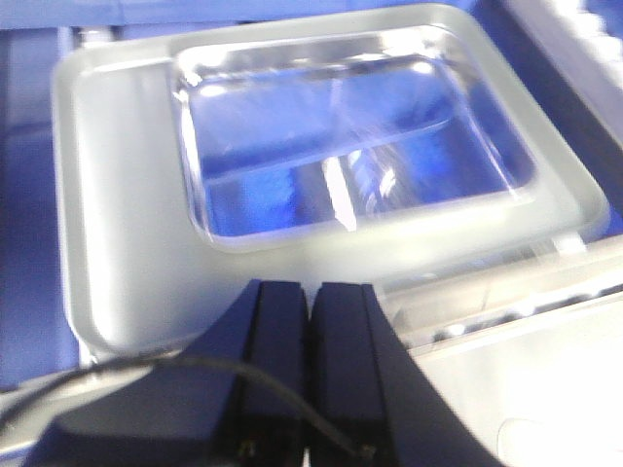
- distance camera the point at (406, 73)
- About 15.7 in
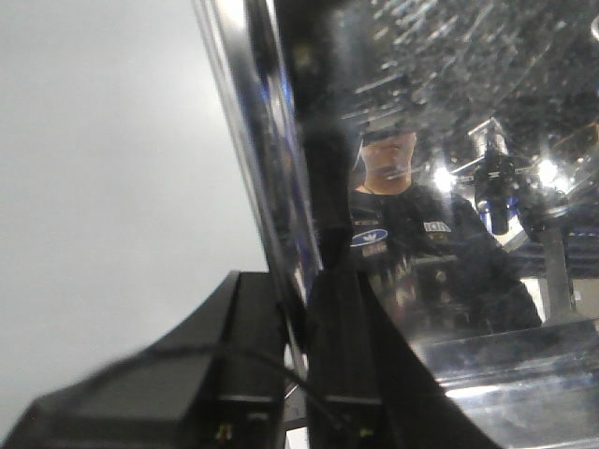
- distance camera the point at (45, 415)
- About 2.2 in
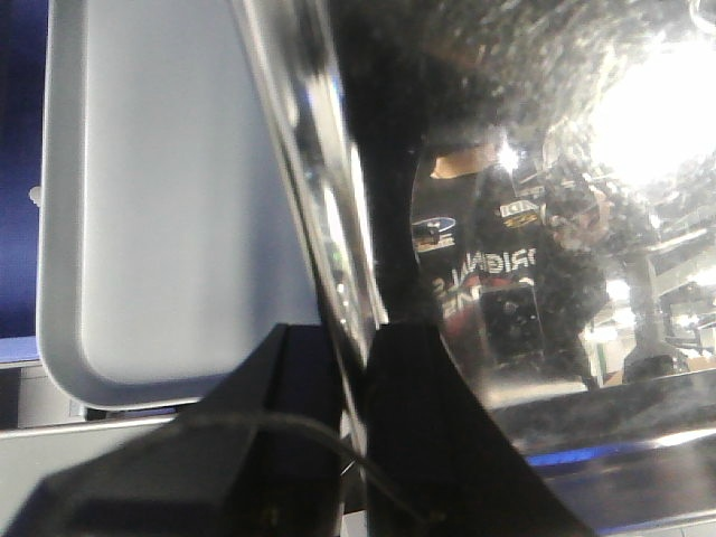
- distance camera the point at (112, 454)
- About 2.5 in
